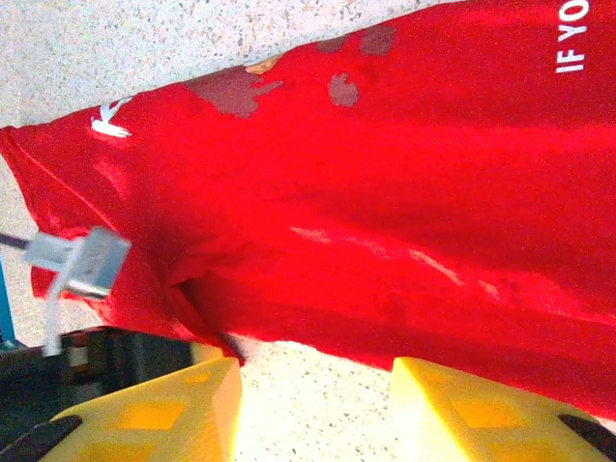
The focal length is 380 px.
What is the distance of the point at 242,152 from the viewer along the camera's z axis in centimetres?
23.6

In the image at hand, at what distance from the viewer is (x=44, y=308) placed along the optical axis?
0.482m

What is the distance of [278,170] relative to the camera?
0.227m

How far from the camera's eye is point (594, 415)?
0.554 ft

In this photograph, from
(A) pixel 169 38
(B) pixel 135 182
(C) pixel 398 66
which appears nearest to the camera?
(C) pixel 398 66

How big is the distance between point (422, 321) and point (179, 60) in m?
0.239

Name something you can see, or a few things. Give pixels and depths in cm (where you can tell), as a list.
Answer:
- red t-shirt (386, 192): 19.7 cm
- grey cable plug (76, 262)

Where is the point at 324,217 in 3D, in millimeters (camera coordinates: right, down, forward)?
(9, -7, 219)

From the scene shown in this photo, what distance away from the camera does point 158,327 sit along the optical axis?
1.045ft

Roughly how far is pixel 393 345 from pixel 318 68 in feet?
0.510

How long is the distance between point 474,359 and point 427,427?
0.474 feet

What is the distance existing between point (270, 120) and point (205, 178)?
2.67 inches

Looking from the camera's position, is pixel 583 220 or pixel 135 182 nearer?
pixel 583 220

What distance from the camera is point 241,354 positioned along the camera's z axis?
295 mm

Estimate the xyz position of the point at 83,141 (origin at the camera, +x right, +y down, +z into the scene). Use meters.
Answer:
(-0.191, -0.076, 0.322)

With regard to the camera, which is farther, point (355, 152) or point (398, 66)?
point (355, 152)

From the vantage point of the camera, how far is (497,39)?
16.3cm

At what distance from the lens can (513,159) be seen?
0.548 ft
